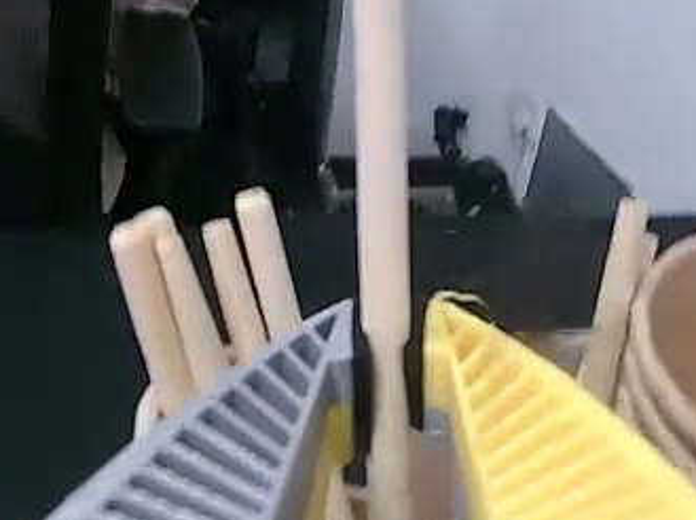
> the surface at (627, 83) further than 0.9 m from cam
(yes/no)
yes
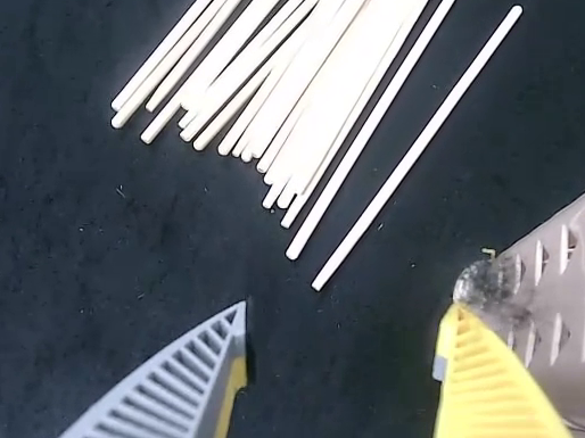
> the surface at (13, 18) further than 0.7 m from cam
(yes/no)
no
